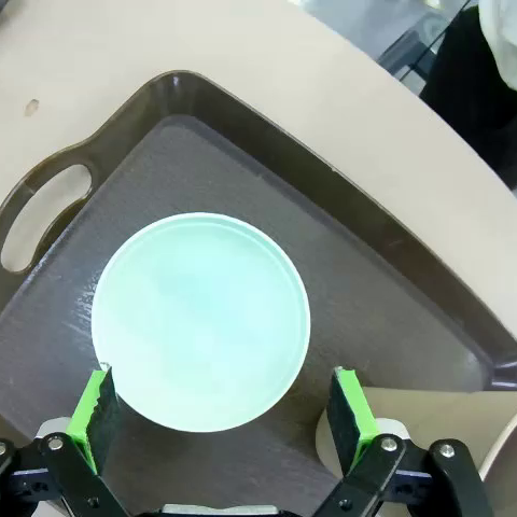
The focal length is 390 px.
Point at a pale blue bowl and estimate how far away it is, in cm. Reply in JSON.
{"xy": [201, 312], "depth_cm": 21.7}
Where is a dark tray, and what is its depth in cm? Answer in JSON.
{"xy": [184, 148], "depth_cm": 26.3}
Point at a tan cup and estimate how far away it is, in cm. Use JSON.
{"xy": [507, 430], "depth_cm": 9.8}
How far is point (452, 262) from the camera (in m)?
0.283
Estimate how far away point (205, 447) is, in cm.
23.4
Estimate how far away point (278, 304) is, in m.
0.209
